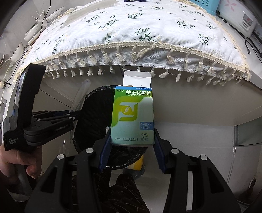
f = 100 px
### Would a 70 mm slot accommodate the green medicine box seen at 132,115 widthwise?
yes

### what is distance of the green medicine box seen at 132,115 to the camera
A rough figure will do.
~114 mm

### Checking: how far is the floral cloth seen at 131,33 from my camera right now? A rough figure will do.
~129 mm

